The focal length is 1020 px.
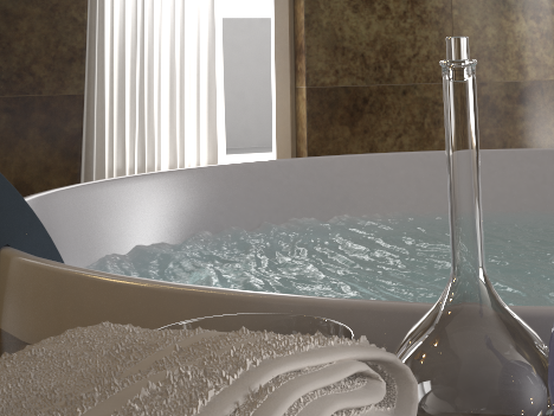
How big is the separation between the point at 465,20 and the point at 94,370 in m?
3.60

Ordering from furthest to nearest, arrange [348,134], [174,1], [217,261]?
[348,134], [174,1], [217,261]

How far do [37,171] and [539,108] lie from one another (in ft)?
6.54

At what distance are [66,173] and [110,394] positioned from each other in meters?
3.16

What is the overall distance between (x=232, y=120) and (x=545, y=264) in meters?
4.83

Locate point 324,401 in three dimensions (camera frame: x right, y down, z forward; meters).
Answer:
(0.03, 0.09, 0.58)

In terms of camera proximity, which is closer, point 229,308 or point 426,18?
point 229,308

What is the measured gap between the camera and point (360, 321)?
940mm

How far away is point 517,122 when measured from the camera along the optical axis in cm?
422

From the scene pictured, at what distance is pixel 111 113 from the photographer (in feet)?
12.0

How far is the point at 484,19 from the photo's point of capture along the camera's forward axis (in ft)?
13.5

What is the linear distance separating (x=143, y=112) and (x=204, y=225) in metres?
1.49

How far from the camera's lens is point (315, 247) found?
2051 mm

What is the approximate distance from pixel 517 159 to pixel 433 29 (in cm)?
161

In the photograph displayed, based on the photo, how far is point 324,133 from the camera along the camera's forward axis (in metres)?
3.95

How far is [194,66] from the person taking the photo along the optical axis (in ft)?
12.2

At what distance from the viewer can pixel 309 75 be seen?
391cm

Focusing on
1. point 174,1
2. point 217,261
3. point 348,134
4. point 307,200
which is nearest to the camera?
point 217,261

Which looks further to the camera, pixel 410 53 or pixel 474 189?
pixel 410 53

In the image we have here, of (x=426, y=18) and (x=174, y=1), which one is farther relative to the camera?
(x=426, y=18)

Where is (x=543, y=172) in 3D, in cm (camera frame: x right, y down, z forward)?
(64, -8, 252)

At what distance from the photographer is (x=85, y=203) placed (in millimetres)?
2010

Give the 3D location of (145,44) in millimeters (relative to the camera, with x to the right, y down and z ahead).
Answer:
(-475, -561, 3687)
